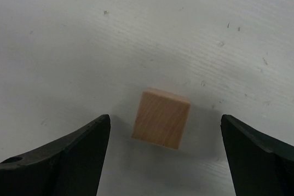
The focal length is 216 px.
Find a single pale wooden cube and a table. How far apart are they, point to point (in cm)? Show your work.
Single pale wooden cube: at (161, 118), depth ~ 13.8 cm
Table: at (219, 4), depth ~ 15.4 cm
Gap across the image ~ 9.0 cm
Depth gap = 15.4 - 13.8 = 1.6 cm
Distance = sqrt(gap across the image**2 + depth gap**2) = sqrt(9.0**2 + 1.6**2) = 9.1 cm
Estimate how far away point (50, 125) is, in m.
0.163
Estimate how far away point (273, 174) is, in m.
0.078
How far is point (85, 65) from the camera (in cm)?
15.9
